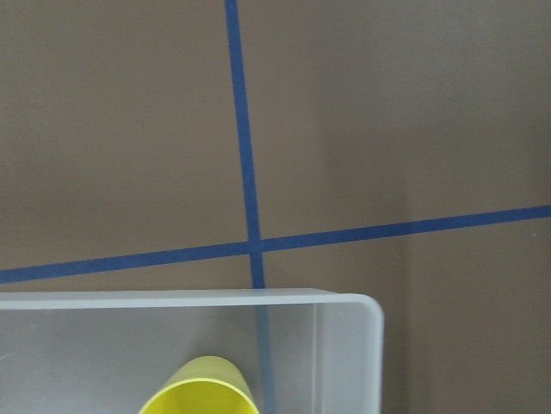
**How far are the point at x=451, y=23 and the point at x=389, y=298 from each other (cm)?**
23.8 centimeters

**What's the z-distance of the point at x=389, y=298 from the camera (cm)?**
32.1 centimeters

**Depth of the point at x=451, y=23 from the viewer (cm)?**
34.0 centimeters

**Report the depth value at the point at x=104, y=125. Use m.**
0.305 meters

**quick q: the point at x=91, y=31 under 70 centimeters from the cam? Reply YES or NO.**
YES

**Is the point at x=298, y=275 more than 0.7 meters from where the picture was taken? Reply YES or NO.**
NO

